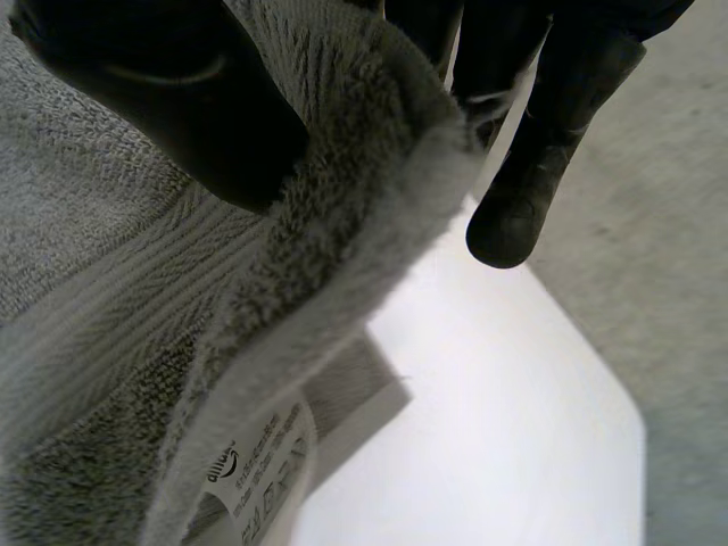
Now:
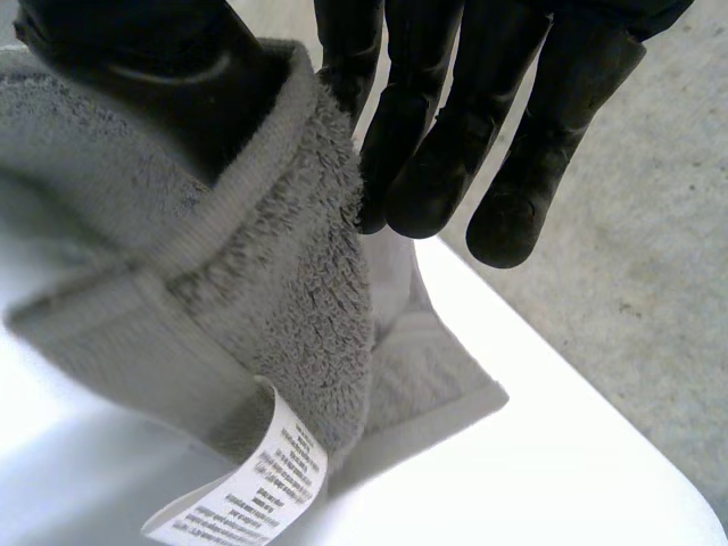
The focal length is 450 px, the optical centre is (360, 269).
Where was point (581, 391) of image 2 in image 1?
[542, 308]
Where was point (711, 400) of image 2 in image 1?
[664, 327]
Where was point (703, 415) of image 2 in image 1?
[654, 339]
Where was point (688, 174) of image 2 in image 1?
[694, 97]
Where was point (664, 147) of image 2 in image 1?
[676, 63]
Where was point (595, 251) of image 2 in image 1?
[582, 173]
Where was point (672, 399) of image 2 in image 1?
[629, 323]
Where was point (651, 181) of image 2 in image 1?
[653, 101]
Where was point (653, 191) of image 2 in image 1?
[653, 113]
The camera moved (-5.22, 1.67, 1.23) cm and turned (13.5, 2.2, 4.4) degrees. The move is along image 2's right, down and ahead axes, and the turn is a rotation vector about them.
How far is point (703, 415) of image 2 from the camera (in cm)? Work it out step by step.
In image 1: (654, 339)
Lens distortion: small
With the camera's turn undone = (654, 339) rotated by (-13.5, -2.2, -4.4) degrees = (655, 427)
Parallax in x = 655 - 703 = -48 px
Pixels from centre = 655 - 360 = 295 px
Depth = (focal length * move right - pixels from centre * move ahead) / parallax = (450 * (-5.22) - 295 * 1.23) / (-48) = (-2349 - 362.85) / (-48) = -2711.85 / (-48) = 56.5 cm
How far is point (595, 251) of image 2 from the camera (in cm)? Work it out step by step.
In image 1: (582, 173)
Lens distortion: small
With the camera's turn undone = (582, 173) rotated by (-13.5, -2.2, -4.4) degrees = (552, 266)
Parallax in x = 552 - 595 = -43 px
Pixels from centre = 552 - 360 = 192 px
Depth = (focal length * move right - pixels from centre * move ahead) / parallax = (450 * (-5.22) - 192 * 1.23) / (-43) = (-2349 - 236.16) / (-43) = -2585.16 / (-43) = 60.1 cm
